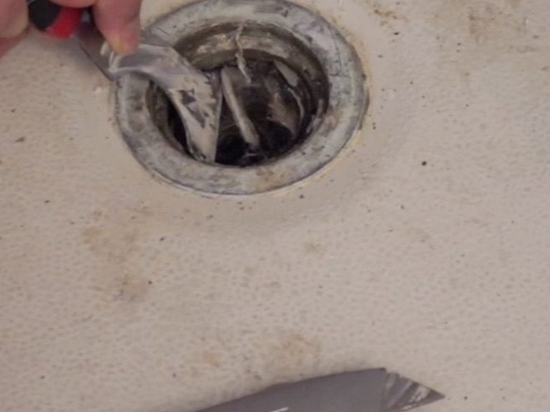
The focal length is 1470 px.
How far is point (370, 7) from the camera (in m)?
0.437
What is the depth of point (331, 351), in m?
0.388
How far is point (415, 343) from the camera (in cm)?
38.8
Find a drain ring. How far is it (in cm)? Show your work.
Pixel: (257, 21)
Edges: (120, 132), (359, 64)
Apparent size = √((359 − 120)² + (132 − 64)²) = 248 px
Actual size ≈ 7.2 cm
Distance = focal length × actual size ÷ apparent size = 1470 × 7.2 ÷ 248 = 42.7 cm
